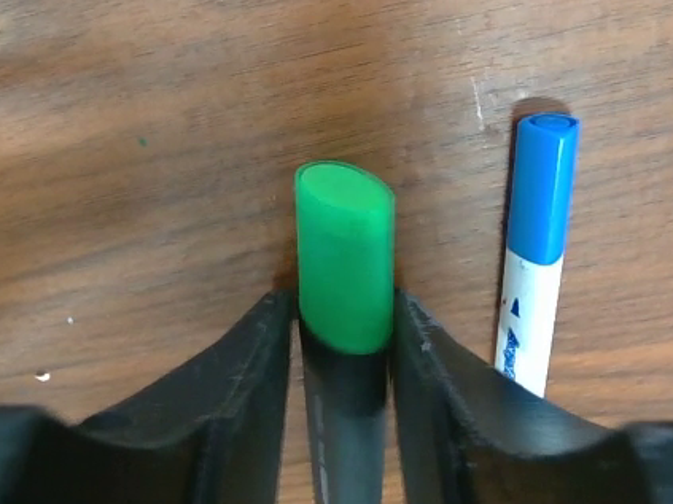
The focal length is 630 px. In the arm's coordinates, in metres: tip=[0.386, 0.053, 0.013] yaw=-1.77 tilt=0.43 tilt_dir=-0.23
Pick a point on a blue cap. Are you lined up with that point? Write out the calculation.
Blue cap: pixel (548, 135)
Going straight down, the gripper lands at: (337, 304)
Error right in the image ~ 0.041 m
Error up in the image ~ 0.044 m
Image right, in the arm's axes = (cos(yaw), sin(yaw)) = (cos(-1.77), sin(-1.77)) = (-0.198, -0.980)
Image up, in the arm's axes = (-sin(yaw), cos(yaw)) = (0.980, -0.198)
Move = error right * image right + error up * image up = 0.041 * (-0.198, -0.980) + 0.044 * (0.980, -0.198) = (0.035, -0.049) m
New position = tip + move = (0.386, 0.053) + (0.035, -0.049) = (0.421, 0.004) m
Length of the move = sqrt(0.035**2 + (-0.049)**2) = 0.060 m
Lined up (within 0.02 m)? 0.060 >= 0.02, so no
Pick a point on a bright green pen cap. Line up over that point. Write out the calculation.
Bright green pen cap: pixel (342, 204)
Going straight down, the gripper lands at: (337, 304)
Error right in the image ~ 0.001 m
Error up in the image ~ 0.033 m
Image right, in the arm's axes = (cos(yaw), sin(yaw)) = (cos(-1.77), sin(-1.77)) = (-0.198, -0.980)
Image up, in the arm's axes = (-sin(yaw), cos(yaw)) = (0.980, -0.198)
Move = error right * image right + error up * image up = 0.001 * (-0.198, -0.980) + 0.033 * (0.980, -0.198) = (0.032, -0.008) m
New position = tip + move = (0.386, 0.053) + (0.032, -0.008) = (0.418, 0.045) m
Length of the move = sqrt(0.032**2 + (-0.008)**2) = 0.033 m
Lined up already (within 0.02 m)? 0.033 >= 0.02, so no
